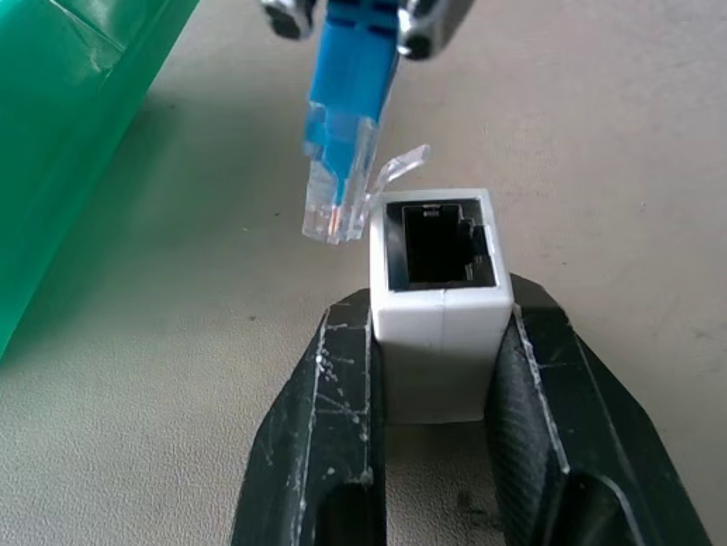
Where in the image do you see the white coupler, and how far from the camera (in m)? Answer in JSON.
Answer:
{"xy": [436, 300], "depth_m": 0.069}

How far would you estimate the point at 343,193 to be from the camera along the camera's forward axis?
65 mm

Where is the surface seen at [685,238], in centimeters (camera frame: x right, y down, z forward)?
(6.6, -0.7, 11.2)

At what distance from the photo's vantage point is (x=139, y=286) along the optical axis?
4.46 inches

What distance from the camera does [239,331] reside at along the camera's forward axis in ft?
0.344

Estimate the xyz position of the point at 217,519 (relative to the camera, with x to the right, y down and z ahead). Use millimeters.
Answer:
(-22, 38, 85)

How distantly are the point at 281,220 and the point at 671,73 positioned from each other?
11.2cm

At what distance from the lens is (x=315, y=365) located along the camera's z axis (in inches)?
2.73

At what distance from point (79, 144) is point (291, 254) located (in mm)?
44

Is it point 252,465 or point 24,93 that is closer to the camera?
point 252,465

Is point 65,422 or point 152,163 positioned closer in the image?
point 65,422

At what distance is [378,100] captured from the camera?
6.1 cm

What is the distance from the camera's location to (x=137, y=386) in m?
0.100

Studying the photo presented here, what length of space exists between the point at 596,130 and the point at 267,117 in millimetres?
83

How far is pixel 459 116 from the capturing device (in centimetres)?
13.9

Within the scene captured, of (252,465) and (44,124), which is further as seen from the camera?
(44,124)

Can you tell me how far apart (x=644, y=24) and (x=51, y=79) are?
0.157 m

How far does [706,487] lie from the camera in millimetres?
82
